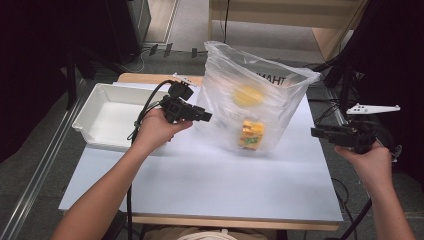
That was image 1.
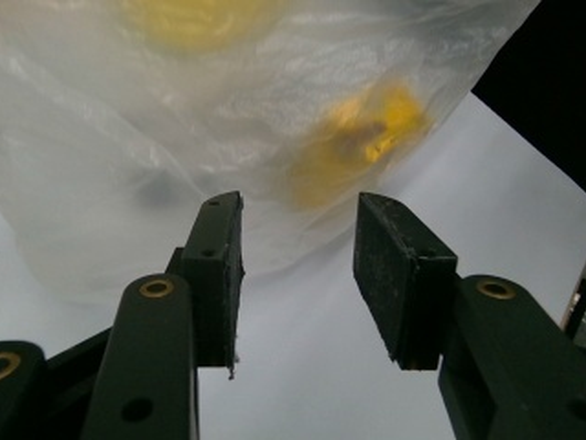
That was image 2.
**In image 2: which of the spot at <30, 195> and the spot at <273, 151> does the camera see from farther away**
spot at <273, 151>

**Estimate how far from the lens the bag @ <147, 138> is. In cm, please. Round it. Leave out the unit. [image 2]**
29

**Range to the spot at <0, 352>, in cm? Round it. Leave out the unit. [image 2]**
6

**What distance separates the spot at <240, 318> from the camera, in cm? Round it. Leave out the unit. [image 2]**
27

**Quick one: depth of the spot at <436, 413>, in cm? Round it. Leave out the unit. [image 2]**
29

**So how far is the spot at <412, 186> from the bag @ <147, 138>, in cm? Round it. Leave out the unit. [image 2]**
24

